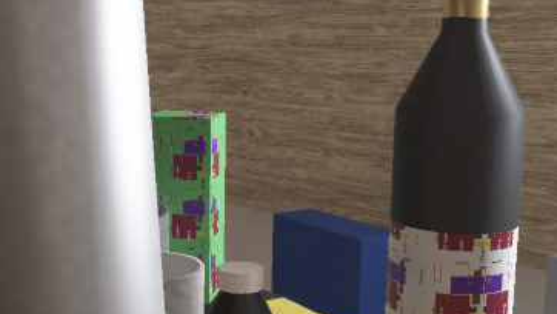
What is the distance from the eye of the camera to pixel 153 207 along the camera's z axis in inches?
10.24

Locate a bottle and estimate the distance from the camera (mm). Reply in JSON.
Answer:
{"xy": [453, 236], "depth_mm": 547}

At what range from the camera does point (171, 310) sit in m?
0.594

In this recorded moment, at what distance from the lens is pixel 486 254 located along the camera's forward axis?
550 millimetres

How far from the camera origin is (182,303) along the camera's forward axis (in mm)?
599

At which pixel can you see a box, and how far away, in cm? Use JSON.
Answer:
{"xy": [193, 185], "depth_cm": 86.0}

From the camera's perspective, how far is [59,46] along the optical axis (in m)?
0.236

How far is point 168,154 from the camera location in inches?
33.84

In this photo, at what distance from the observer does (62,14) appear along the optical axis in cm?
23.7

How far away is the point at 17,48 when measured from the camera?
9.16 inches
